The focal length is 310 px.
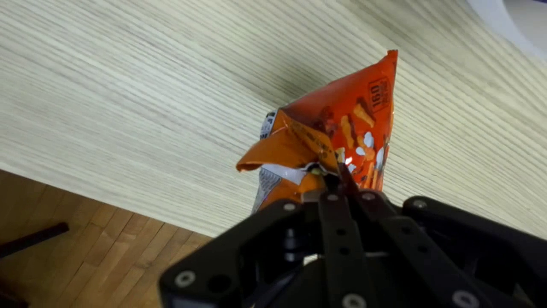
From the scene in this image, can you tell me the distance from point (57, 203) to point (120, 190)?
105.4cm

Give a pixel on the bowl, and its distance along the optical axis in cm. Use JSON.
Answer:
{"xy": [507, 25], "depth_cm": 16.3}

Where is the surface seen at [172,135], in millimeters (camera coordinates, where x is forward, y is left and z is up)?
(255, 85, 12)

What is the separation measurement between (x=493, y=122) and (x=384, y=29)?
0.151 m

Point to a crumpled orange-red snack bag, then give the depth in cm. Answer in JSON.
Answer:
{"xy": [360, 116], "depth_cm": 15.5}

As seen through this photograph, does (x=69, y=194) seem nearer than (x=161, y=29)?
No

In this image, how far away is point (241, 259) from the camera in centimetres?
9.6

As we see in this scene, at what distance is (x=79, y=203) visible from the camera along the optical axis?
111.1 cm

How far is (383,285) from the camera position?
84 millimetres

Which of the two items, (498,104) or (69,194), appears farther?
(69,194)

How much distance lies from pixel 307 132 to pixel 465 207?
284mm

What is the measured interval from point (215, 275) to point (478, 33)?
273mm

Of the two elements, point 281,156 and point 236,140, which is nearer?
point 281,156

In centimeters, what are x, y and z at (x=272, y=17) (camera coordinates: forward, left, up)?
(22.1, 0.3, 9.4)

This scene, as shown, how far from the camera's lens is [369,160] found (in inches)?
6.33

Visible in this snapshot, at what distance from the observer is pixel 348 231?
3.79 inches

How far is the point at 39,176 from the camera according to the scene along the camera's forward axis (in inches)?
10.11

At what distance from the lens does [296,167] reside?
0.150 metres

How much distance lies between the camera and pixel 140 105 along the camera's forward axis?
0.239 m
